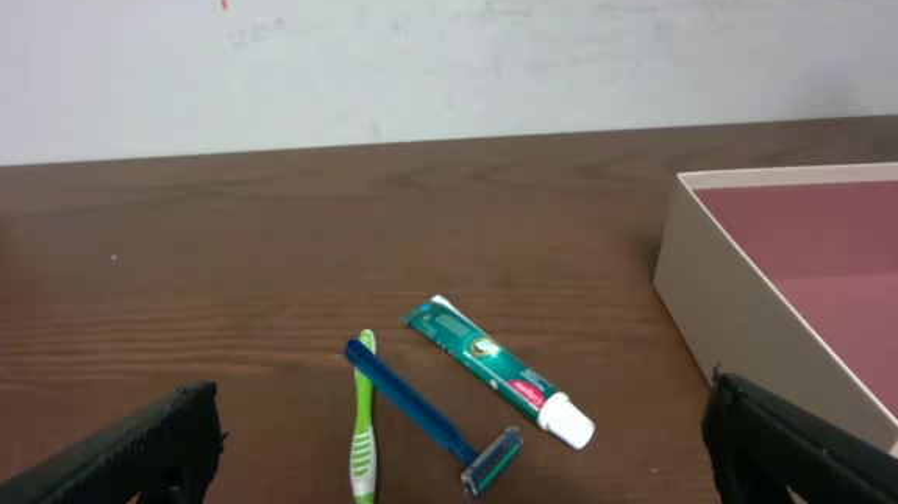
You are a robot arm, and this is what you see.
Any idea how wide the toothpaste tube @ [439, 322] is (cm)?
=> 2.1 centimetres
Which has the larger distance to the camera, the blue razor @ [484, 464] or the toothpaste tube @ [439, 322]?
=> The toothpaste tube
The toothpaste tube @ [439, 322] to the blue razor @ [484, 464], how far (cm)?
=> 10.1 centimetres
